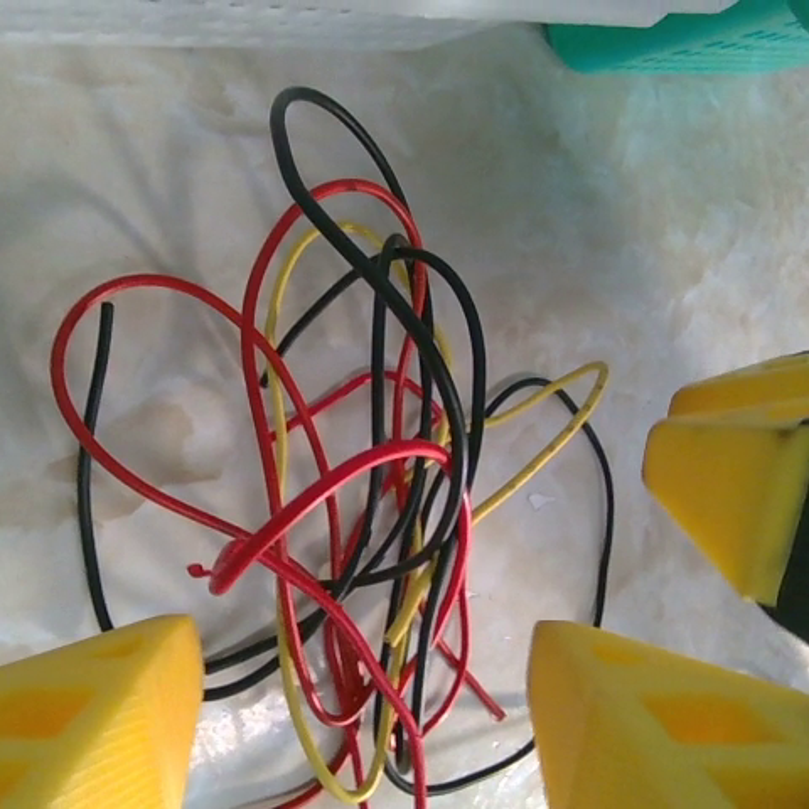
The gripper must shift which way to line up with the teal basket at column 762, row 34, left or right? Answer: right
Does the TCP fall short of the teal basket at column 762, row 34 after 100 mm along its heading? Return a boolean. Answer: true
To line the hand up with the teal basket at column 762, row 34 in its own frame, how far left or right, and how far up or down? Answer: 140 mm to the right, 89 mm up
